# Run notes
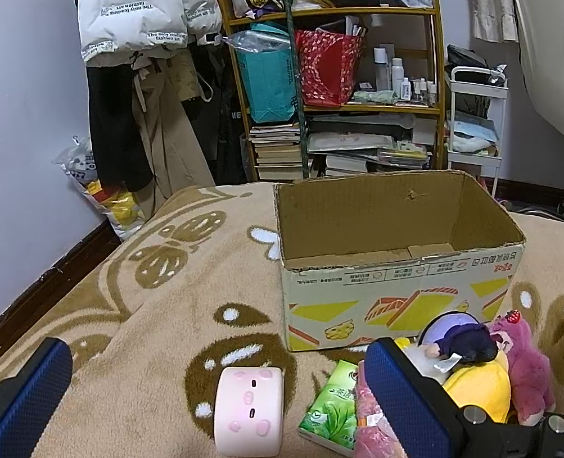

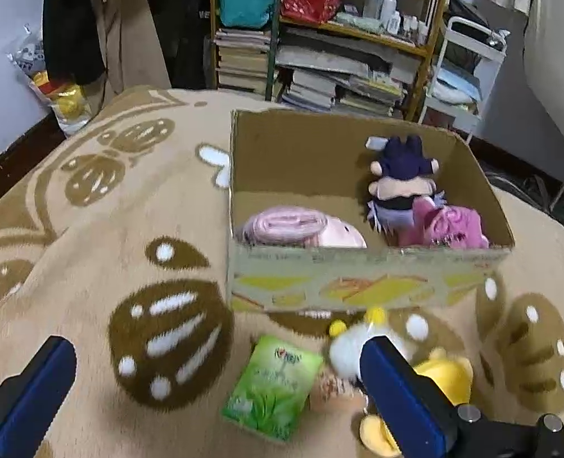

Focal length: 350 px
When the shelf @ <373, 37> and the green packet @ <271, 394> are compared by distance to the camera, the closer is the green packet.
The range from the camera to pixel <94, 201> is 0.359 m.
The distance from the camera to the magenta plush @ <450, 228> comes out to 0.253 m.
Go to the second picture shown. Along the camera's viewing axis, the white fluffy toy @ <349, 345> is 0.251 m out.
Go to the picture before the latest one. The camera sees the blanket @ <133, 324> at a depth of 0.357 m.
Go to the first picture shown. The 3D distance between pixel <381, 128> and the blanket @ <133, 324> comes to 1.054 m.
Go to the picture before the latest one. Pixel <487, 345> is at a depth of 0.229 m.
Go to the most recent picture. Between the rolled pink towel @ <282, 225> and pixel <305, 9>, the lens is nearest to the rolled pink towel @ <282, 225>.
